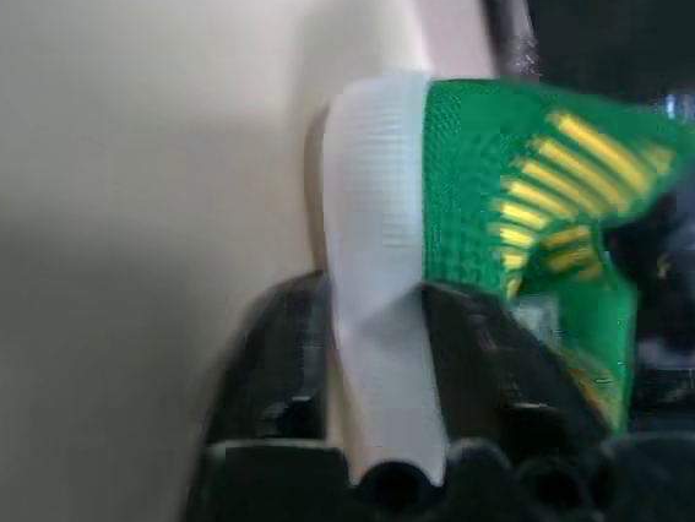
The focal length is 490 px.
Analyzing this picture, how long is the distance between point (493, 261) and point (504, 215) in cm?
1.1

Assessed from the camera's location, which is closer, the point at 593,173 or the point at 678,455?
the point at 678,455

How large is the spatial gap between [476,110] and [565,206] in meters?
0.032

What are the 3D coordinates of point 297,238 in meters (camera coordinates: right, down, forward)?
(-0.010, -0.005, 0.101)

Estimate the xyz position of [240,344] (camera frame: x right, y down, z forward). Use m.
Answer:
(-0.017, 0.013, 0.076)

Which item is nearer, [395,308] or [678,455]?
[678,455]

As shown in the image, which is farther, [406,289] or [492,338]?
[406,289]

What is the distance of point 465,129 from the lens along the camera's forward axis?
0.113 meters

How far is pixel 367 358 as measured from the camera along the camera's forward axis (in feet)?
0.340

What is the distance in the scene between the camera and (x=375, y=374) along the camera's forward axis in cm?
10.3

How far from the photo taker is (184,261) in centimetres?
7.4

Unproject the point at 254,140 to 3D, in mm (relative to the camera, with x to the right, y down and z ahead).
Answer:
(-18, -23, 93)

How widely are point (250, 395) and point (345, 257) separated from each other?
45 mm

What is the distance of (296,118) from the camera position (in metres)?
0.104

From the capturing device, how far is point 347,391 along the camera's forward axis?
0.105 metres

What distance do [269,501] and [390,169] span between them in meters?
0.073

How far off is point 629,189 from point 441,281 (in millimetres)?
58

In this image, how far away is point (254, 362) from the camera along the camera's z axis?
0.230ft

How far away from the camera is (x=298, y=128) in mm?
105

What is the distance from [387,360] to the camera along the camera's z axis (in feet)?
0.336

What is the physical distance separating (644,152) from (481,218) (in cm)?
4.7
